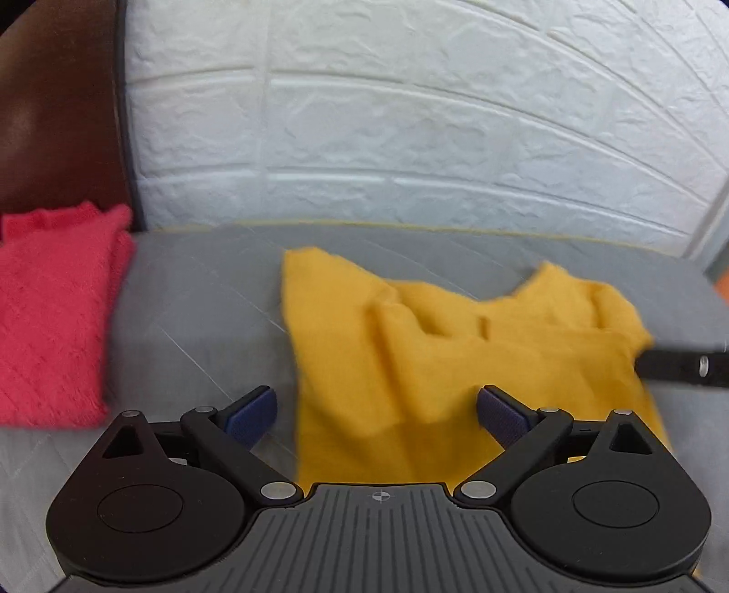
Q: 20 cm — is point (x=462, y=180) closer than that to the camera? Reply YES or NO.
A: NO
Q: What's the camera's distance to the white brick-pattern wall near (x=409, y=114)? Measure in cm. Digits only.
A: 22.9
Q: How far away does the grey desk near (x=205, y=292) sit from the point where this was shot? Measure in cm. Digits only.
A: 21.7
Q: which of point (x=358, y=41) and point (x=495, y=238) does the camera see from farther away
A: point (x=495, y=238)
